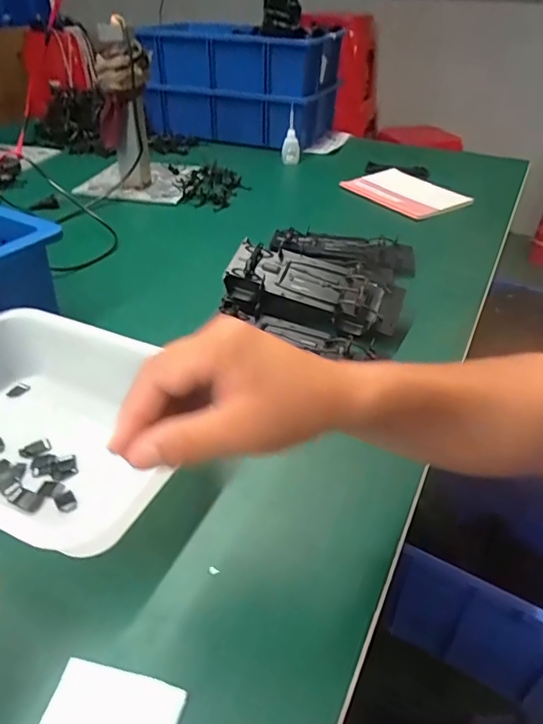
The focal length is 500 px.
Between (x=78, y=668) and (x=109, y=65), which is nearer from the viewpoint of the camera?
(x=78, y=668)

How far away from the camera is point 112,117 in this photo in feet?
2.668

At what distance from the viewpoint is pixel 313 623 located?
0.322 m

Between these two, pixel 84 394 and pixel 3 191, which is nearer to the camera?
pixel 84 394

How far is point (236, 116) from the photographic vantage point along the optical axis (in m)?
1.138

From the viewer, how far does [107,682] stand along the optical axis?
0.932 ft

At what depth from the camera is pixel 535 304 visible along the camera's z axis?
145.6cm

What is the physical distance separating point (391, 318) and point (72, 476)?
0.350 metres

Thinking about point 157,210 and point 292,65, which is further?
point 292,65

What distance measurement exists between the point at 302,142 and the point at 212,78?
0.239 m

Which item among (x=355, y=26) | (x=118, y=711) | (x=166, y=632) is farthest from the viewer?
(x=355, y=26)

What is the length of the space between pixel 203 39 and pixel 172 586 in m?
1.108

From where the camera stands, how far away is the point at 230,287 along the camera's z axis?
1.857 feet

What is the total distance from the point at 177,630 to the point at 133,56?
2.673 feet

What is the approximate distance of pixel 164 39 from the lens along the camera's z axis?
109.1cm

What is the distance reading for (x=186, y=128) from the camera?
118.8cm

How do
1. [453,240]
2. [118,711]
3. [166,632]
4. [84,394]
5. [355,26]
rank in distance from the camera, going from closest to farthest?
[118,711]
[166,632]
[84,394]
[453,240]
[355,26]

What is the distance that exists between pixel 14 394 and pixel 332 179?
0.754 m

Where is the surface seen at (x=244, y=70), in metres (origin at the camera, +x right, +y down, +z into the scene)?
(-0.057, -0.618, 1.065)

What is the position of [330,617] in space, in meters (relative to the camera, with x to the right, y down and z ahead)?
(0.038, 0.166, 0.325)

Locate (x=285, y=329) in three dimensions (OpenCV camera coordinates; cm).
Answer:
(1.5, -3.5, 53.3)

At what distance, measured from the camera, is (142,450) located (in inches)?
9.57
